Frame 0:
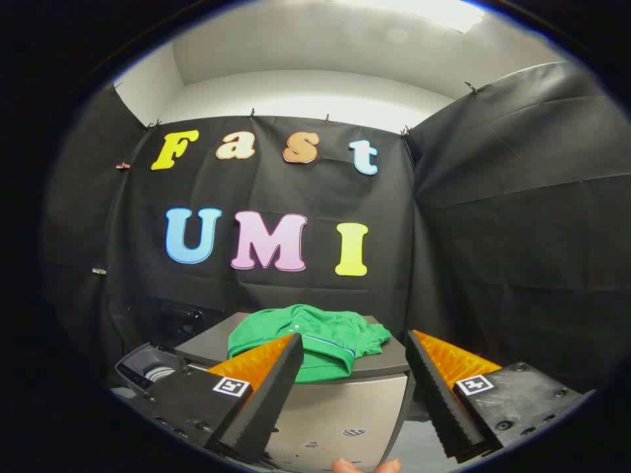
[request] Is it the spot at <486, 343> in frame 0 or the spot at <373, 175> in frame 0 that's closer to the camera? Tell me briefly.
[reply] The spot at <486, 343> in frame 0 is in front.
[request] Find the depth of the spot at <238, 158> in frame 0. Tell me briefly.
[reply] Maybe 1.082 meters.
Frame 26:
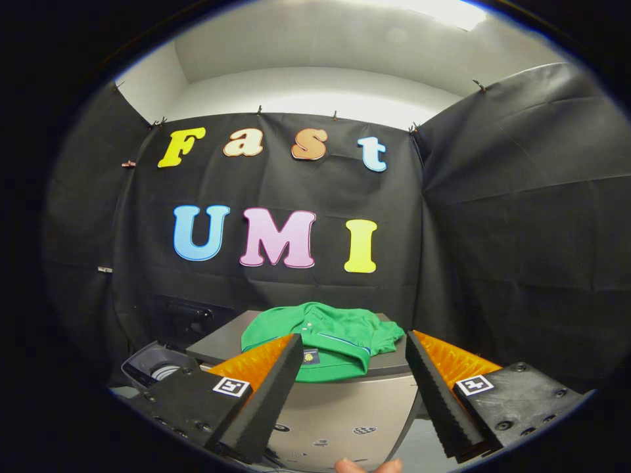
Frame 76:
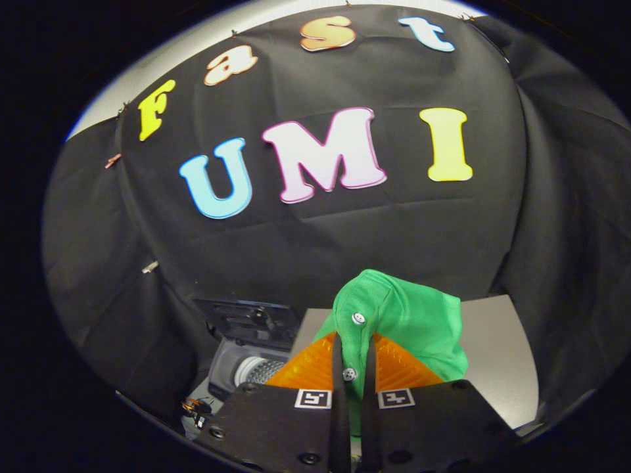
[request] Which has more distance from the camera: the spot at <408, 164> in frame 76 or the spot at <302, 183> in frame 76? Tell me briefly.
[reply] The spot at <302, 183> in frame 76, it's more distant.
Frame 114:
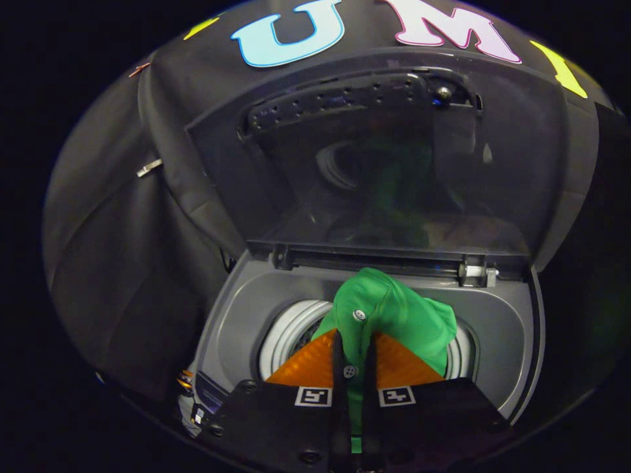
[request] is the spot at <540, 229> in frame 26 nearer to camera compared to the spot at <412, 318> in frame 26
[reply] yes
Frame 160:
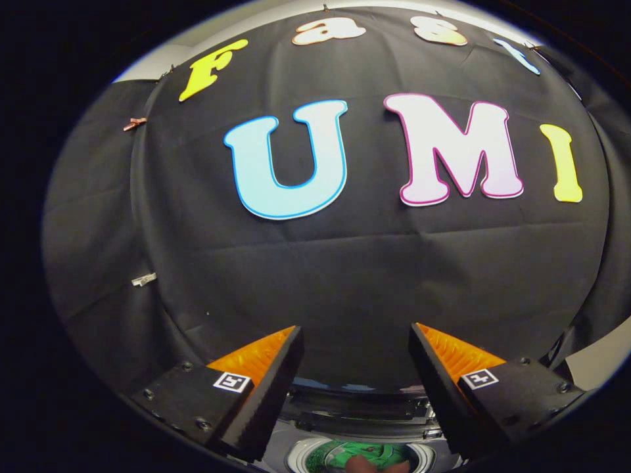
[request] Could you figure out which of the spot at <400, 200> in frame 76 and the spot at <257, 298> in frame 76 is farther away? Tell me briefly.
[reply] The spot at <257, 298> in frame 76, it's more distant.
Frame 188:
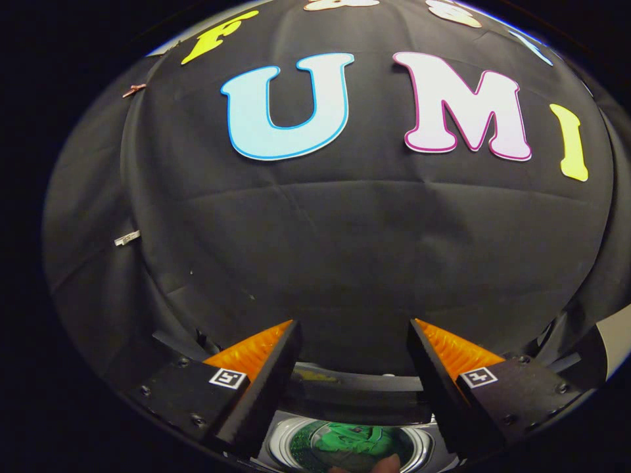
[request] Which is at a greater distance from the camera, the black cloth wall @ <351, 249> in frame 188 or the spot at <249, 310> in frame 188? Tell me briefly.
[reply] The spot at <249, 310> in frame 188 is deeper.
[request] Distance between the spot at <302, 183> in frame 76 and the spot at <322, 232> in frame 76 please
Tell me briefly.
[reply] Estimated: 0.213 meters.
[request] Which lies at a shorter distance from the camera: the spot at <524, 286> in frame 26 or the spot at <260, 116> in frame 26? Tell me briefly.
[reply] The spot at <524, 286> in frame 26 is the nearer one.
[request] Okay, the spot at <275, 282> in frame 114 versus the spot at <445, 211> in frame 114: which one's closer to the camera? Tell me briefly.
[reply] The spot at <445, 211> in frame 114 is nearer the lens.
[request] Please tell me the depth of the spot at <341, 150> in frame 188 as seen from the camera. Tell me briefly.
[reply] It's 0.408 meters away.
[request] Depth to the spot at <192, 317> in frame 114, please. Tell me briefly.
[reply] Close to 0.806 meters.
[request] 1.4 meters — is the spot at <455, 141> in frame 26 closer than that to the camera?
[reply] yes
